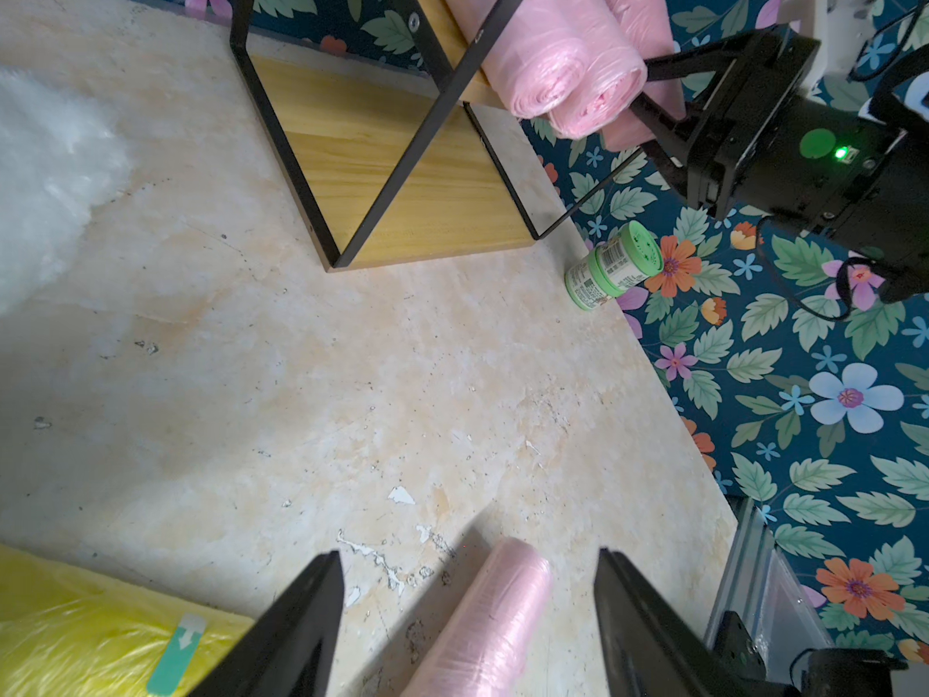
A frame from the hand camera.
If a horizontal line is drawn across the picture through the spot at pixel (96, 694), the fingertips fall above it.
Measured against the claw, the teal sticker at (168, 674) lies left.
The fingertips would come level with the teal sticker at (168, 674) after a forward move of 1.8 cm.
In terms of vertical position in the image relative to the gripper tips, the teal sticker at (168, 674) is further down.
